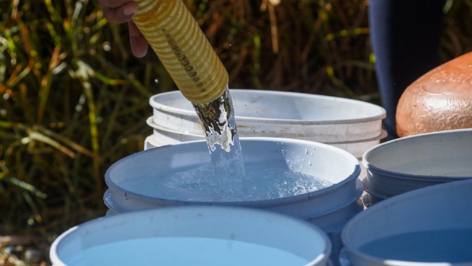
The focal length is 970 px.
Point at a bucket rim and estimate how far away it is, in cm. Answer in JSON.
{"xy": [244, 204], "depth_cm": 95.6}
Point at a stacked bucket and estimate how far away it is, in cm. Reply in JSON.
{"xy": [276, 118], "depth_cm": 136.7}
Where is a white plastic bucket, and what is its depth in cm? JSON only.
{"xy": [188, 137], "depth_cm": 133.9}
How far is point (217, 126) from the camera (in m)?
1.17
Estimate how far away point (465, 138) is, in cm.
113.0
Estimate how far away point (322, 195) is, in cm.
98.5
